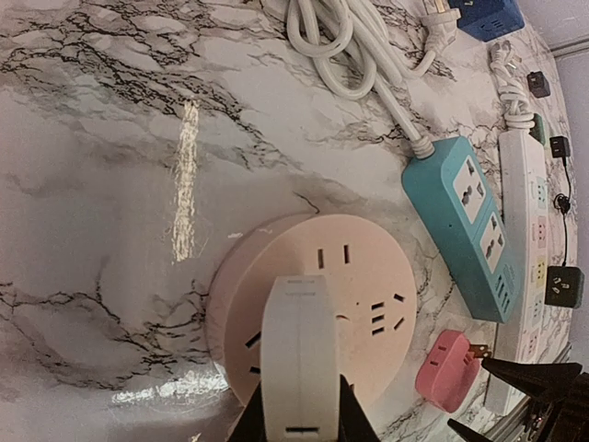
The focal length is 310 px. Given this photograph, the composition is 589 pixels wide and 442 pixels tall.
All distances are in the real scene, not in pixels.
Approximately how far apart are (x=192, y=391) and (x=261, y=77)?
0.505 feet

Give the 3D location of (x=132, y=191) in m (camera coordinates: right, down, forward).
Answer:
(-0.068, -0.015, 0.114)

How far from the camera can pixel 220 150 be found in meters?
0.132

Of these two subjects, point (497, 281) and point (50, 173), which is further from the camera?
point (497, 281)

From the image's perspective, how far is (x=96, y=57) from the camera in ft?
0.336

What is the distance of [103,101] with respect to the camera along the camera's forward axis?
0.348 feet

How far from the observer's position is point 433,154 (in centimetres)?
17.9

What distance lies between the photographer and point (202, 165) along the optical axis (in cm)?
12.9

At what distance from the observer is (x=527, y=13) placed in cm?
42.2

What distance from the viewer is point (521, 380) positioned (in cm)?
17.6

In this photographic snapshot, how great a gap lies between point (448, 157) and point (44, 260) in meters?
0.211

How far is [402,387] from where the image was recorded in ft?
0.626

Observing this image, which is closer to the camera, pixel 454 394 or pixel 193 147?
pixel 193 147

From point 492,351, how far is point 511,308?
7.6 centimetres

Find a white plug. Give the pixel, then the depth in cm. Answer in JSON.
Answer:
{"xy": [441, 31], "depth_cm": 19.9}

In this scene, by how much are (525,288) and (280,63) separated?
286 mm

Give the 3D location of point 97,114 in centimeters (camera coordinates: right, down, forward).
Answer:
(-8.5, -4.7, 10.5)

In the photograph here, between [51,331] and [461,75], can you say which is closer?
[51,331]
